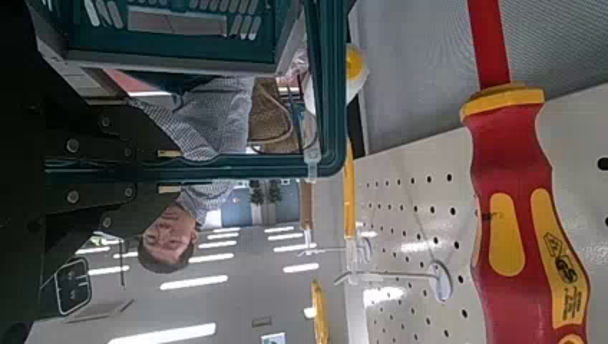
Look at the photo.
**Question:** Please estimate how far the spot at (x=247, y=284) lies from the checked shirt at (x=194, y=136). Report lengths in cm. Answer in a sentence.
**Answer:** In the real scene, the spot at (x=247, y=284) and the checked shirt at (x=194, y=136) are separated by 302.2 centimeters, point to point.

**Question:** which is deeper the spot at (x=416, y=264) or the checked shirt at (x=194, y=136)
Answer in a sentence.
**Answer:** Measured from the camera, the farther of the spot at (x=416, y=264) and the checked shirt at (x=194, y=136) is the checked shirt at (x=194, y=136).

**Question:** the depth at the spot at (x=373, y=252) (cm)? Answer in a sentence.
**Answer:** The distance between the lens and the spot at (x=373, y=252) is 43.7 centimeters.

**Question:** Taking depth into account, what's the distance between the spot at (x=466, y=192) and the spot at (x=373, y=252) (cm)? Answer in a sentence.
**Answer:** Measured point to point, the spot at (x=466, y=192) and the spot at (x=373, y=252) are 21.4 centimeters apart.

